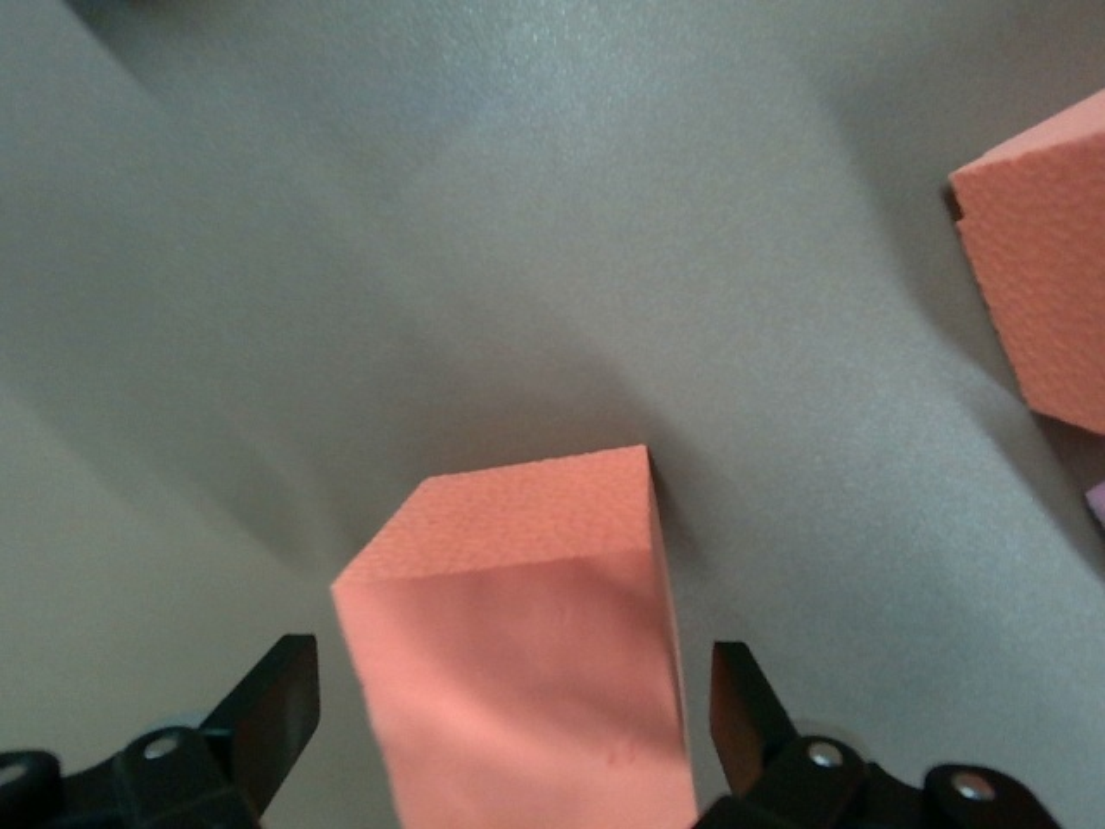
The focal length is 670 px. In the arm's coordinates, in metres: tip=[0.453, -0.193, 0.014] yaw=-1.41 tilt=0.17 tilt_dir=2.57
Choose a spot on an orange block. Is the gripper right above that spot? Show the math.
Orange block: at (520, 650)
Going straight down, the gripper lands at: (515, 675)
Gap right in the picture ≈ 0.009 m
Gap up in the picture ≈ 0.031 m
Picture right, in the arm's axes = (cos(yaw), sin(yaw)) = (cos(-1.41), sin(-1.41)) = (0.160, -0.987)
Picture up, in the arm's axes = (-sin(yaw), cos(yaw)) = (0.987, 0.160)
Move = gap right · picture right + gap up · picture up = 0.009 · (0.160, -0.987) + 0.031 · (0.987, 0.160) = (0.032, -0.004) m
New position = tip + move = (0.453, -0.193) + (0.032, -0.004) = (0.485, -0.197) m
Distance to move = √(0.032² + (-0.004)²) = 0.032 m
Lined up (within 0.02 m)? 0.032 ≥ 0.02, so no
